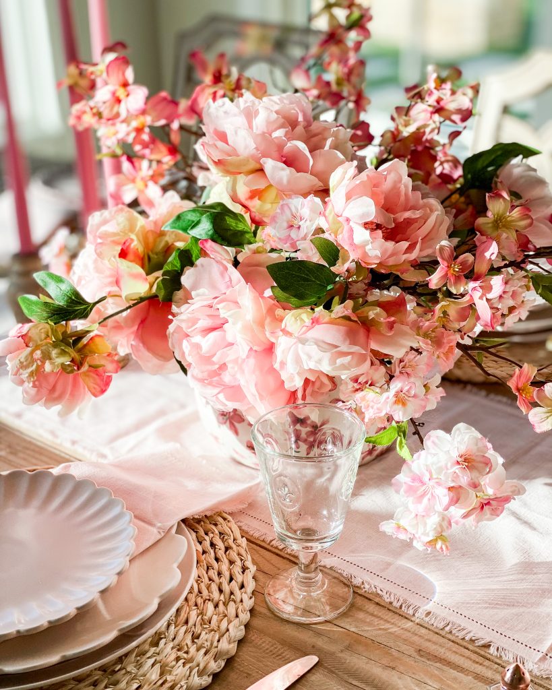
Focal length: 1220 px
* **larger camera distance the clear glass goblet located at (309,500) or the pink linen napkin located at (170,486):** pink linen napkin
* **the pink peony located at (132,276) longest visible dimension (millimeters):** 128
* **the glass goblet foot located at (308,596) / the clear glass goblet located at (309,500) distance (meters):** 0.084
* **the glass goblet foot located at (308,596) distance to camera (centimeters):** 89.9
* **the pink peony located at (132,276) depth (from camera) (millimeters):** 922
